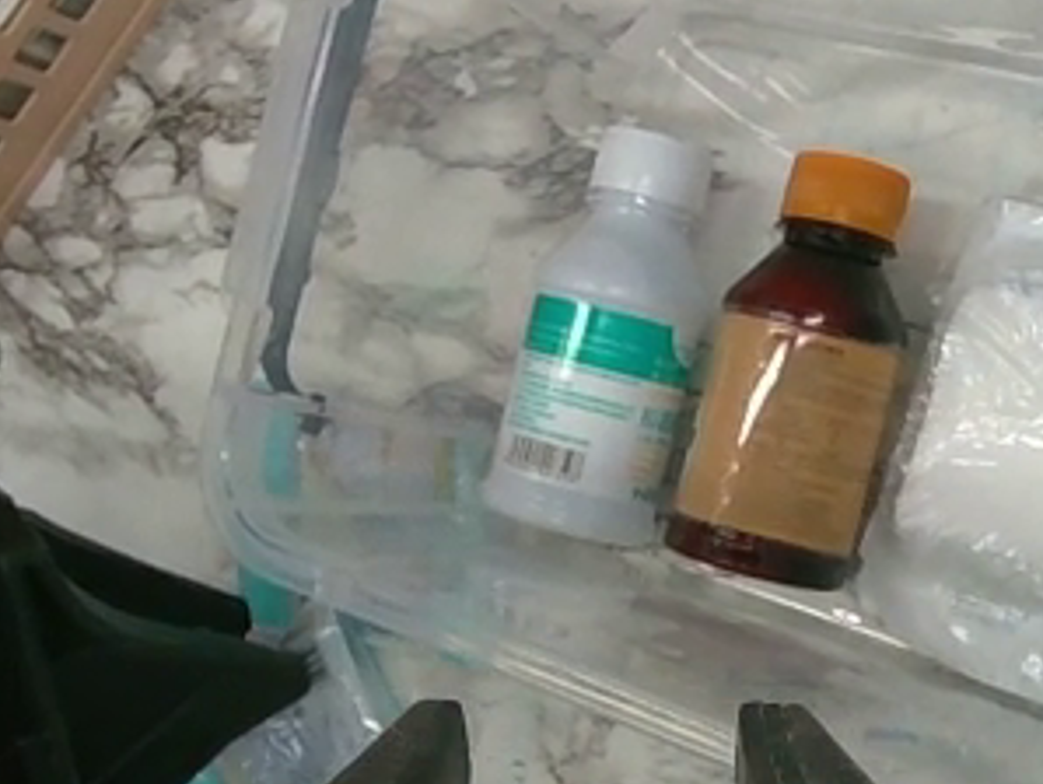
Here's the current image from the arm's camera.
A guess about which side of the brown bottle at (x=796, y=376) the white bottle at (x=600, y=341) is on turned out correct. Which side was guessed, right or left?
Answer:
left
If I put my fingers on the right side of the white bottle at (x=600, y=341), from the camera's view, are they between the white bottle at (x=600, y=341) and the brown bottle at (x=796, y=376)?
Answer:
yes
